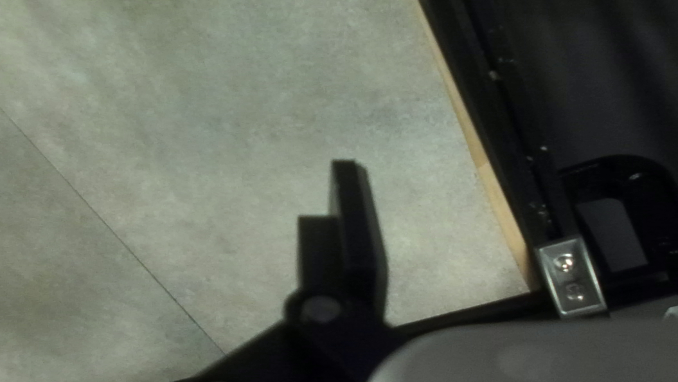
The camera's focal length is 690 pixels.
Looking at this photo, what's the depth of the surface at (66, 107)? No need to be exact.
That's 0.26 metres.

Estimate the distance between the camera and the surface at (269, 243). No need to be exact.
The depth is 0.31 metres.

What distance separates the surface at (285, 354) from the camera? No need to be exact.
I'd say 0.11 metres.

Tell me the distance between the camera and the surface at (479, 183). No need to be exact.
That's 0.29 metres.

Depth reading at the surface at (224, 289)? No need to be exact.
Depth: 0.33 metres.

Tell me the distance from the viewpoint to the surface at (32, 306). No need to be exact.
Close to 0.34 metres.

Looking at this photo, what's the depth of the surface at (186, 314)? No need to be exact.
I'd say 0.34 metres.

